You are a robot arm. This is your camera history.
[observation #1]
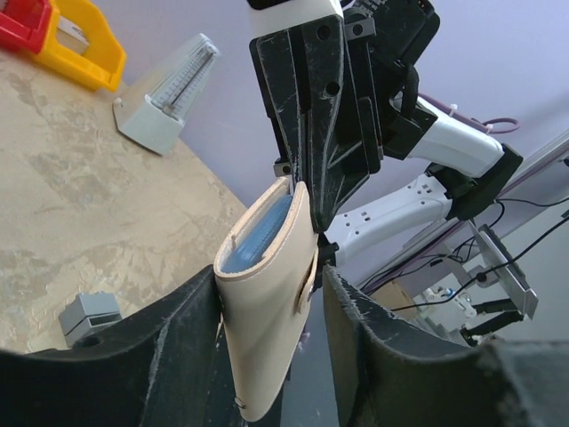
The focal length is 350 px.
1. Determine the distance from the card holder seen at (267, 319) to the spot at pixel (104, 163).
A straight line from the card holder seen at (267, 319) to the spot at pixel (104, 163) would be 43 cm long.
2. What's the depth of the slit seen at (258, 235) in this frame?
The slit seen at (258, 235) is at a depth of 15 cm.
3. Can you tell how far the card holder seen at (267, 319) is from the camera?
Judging by eye, the card holder seen at (267, 319) is 14 cm from the camera.
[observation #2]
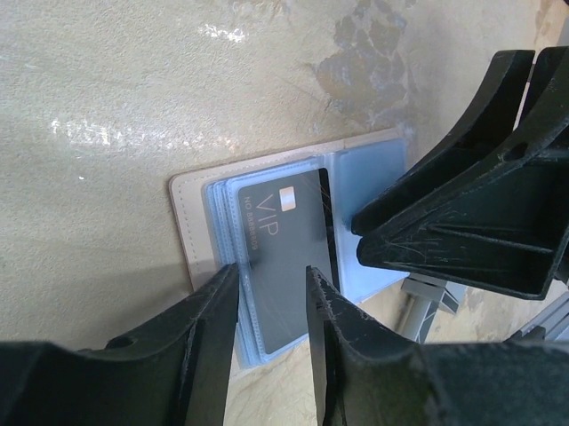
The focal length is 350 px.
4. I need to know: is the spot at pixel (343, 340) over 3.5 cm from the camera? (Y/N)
Y.
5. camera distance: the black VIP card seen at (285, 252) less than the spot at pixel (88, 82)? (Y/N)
N.
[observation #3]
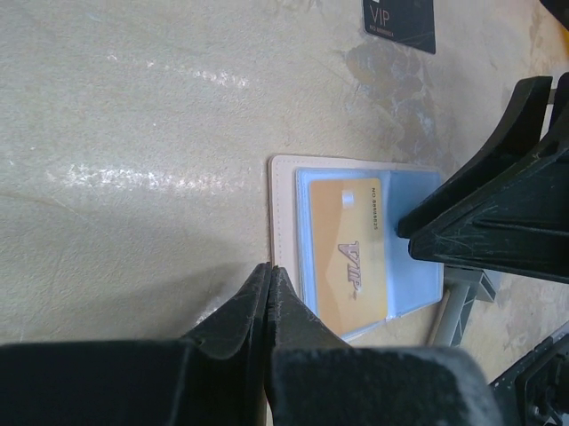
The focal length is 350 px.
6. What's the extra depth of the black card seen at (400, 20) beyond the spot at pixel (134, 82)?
The distance from the camera to the black card seen at (400, 20) exceeds that to the spot at pixel (134, 82) by 11 cm.
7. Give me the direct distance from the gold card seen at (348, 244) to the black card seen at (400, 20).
A string stretched from the gold card seen at (348, 244) to the black card seen at (400, 20) would measure 16 cm.
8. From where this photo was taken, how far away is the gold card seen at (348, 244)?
The gold card seen at (348, 244) has a depth from the camera of 19 cm.
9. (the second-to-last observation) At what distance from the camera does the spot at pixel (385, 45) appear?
From the lens, the spot at pixel (385, 45) is about 21 cm away.
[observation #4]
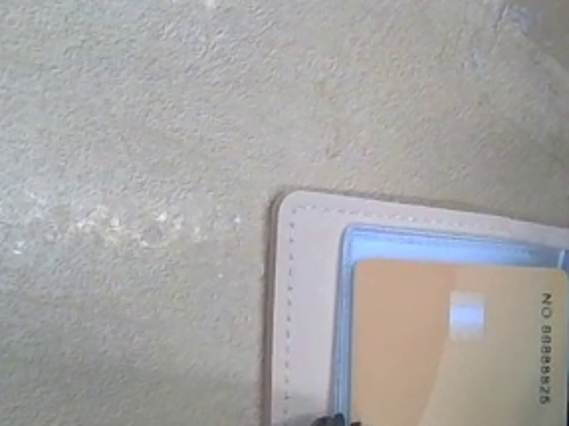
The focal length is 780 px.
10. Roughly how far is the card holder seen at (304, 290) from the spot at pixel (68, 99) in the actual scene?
The segment joining the card holder seen at (304, 290) and the spot at pixel (68, 99) has a length of 5 cm.
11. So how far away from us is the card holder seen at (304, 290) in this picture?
The distance between the camera and the card holder seen at (304, 290) comes out to 15 cm.
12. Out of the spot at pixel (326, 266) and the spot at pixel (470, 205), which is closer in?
Between the spot at pixel (326, 266) and the spot at pixel (470, 205), the lens is nearest to the spot at pixel (326, 266).
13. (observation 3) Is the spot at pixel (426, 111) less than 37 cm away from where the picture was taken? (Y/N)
Y.
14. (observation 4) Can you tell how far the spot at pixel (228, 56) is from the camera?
The spot at pixel (228, 56) sits 15 cm from the camera.
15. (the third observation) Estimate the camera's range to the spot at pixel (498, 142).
The image puts the spot at pixel (498, 142) at a depth of 20 cm.
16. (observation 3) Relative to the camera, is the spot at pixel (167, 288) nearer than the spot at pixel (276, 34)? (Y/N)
Y.
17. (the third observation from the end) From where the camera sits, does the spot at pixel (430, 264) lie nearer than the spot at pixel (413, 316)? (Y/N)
Y.
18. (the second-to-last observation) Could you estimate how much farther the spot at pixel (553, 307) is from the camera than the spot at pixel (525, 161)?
The spot at pixel (553, 307) is farther from the camera than the spot at pixel (525, 161) by 29 cm.
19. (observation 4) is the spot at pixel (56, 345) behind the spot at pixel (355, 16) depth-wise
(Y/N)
N.
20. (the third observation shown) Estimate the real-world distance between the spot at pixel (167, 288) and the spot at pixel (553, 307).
The direct distance between the spot at pixel (167, 288) and the spot at pixel (553, 307) works out to 52 cm.
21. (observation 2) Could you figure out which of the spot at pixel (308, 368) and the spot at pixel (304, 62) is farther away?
Between the spot at pixel (304, 62) and the spot at pixel (308, 368), the one that lies farther from the camera is the spot at pixel (308, 368).
